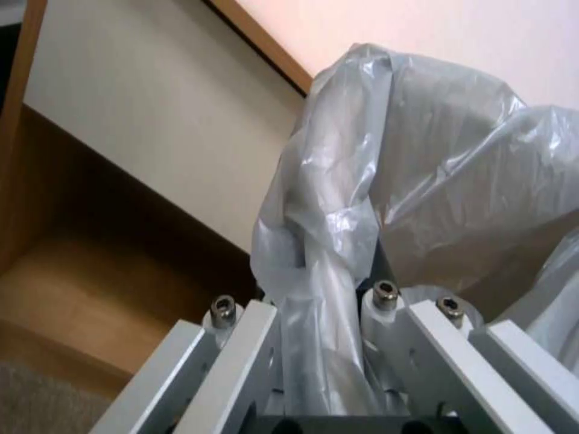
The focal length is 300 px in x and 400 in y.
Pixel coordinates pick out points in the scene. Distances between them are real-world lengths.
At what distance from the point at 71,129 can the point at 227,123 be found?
5.53 inches

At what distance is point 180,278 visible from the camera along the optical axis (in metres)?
0.56

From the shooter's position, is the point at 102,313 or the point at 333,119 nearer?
the point at 333,119

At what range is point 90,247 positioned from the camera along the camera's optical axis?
0.48m

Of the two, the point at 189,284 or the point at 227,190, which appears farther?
the point at 189,284

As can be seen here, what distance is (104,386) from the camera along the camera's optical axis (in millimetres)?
395

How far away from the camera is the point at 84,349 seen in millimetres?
378

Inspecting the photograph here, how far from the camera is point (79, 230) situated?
483mm

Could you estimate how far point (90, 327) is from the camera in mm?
399

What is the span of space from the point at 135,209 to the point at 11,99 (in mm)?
356

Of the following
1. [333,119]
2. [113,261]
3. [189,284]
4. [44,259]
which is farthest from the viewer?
[189,284]

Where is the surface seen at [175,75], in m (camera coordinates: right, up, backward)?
(-0.101, 0.094, -0.259)

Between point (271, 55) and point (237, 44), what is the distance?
0.03 m

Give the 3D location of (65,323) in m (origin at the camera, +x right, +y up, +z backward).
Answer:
(-0.296, -0.107, -0.383)

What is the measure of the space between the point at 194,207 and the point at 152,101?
0.279 ft

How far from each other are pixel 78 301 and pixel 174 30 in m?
0.33

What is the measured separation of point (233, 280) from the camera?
650 millimetres

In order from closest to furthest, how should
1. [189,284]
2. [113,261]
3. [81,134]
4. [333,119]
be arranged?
1. [333,119]
2. [81,134]
3. [113,261]
4. [189,284]

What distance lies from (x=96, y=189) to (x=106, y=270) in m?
0.16

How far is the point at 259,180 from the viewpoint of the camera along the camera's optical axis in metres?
0.30

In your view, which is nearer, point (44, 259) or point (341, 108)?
point (341, 108)

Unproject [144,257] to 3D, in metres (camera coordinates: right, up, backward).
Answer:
(-0.266, -0.057, -0.537)

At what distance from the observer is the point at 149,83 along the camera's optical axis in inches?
10.20
